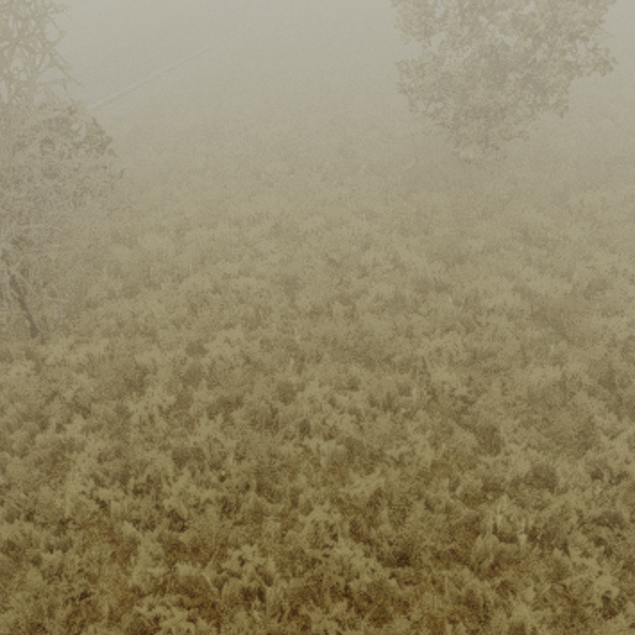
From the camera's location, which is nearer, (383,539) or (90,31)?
(383,539)

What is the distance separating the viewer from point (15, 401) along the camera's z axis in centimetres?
741

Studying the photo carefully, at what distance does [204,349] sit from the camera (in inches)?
352

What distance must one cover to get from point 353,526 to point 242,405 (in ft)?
7.62

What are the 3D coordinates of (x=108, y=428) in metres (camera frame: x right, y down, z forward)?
(-2.88, 1.51, 7.54)

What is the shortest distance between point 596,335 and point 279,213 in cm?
638

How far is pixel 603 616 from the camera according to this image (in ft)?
19.3

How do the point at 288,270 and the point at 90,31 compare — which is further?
the point at 90,31

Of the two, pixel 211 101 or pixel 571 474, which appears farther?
pixel 211 101

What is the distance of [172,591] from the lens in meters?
5.81

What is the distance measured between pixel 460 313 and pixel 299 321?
253cm

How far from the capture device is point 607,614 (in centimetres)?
590

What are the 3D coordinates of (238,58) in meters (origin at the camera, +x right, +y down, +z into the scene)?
(-3.57, -11.42, 24.70)

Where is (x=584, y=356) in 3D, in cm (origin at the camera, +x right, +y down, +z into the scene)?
(364, 54, 858)

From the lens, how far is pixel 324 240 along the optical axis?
10.9m

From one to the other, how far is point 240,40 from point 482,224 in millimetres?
22861

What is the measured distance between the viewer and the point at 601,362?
327 inches

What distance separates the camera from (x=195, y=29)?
101ft

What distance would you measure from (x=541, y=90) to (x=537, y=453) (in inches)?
337

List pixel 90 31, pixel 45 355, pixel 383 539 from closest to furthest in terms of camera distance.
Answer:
pixel 383 539 → pixel 45 355 → pixel 90 31

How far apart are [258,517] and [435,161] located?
33.9ft

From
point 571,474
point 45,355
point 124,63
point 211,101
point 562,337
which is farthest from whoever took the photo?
point 124,63
